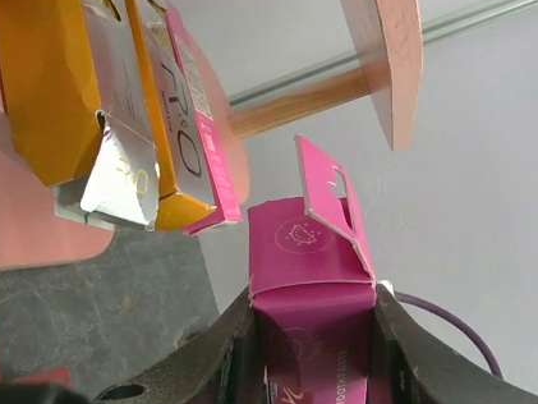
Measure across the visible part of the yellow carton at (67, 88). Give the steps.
Real span ~ 5.6 cm
Edges: (6, 100), (139, 75)
Apparent span = sqrt((139 - 6)**2 + (100 - 75)**2) = 135 px
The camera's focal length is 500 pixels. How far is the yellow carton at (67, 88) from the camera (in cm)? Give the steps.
Distance from the camera = focal length * real span / apparent span = 500 * 5.6 / 135 = 20.7 cm
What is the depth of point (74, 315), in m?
0.49
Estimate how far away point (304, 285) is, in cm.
12.3
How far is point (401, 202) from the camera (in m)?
0.86
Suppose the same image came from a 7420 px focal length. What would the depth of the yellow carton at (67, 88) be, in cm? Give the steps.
Distance from the camera = focal length * real span / apparent span = 7420 * 5.6 / 135 = 307.8 cm
